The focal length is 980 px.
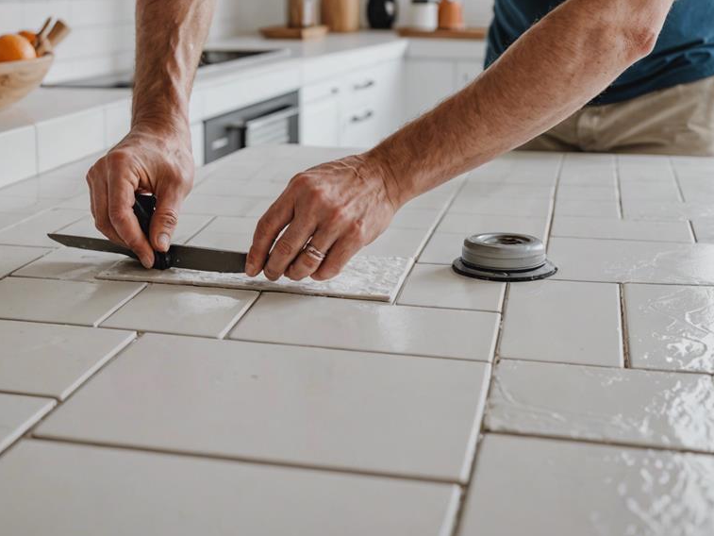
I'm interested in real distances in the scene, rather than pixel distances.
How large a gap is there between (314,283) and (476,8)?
4.40 metres

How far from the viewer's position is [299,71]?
3.48 metres

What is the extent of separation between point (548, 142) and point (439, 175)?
124 centimetres

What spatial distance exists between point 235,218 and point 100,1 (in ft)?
6.83

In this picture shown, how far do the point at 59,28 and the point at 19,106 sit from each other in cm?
34

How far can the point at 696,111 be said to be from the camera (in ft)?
7.37

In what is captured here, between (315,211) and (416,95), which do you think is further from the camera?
(416,95)

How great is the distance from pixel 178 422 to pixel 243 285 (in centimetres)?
37

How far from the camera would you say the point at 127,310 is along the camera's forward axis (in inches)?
40.2

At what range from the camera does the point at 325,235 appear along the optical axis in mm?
1078

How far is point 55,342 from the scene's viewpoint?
0.92 m

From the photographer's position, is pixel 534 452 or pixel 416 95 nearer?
pixel 534 452

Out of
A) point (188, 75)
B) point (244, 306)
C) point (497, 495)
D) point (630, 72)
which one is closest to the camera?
point (497, 495)

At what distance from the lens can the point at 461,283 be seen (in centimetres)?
114

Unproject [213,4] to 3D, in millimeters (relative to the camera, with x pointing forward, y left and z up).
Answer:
(1685, 247, 455)

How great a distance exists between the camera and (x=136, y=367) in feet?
2.83

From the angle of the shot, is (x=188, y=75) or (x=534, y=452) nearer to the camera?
(x=534, y=452)

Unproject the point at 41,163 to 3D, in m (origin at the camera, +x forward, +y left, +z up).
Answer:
(1.83, 0.59, 0.20)

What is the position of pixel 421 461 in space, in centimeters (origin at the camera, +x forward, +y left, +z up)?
(70, -5, -14)

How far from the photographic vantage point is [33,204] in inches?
60.8

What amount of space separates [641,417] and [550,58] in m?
0.49

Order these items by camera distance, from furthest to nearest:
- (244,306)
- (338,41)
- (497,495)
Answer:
(338,41) > (244,306) > (497,495)

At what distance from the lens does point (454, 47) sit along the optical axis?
4.58 meters
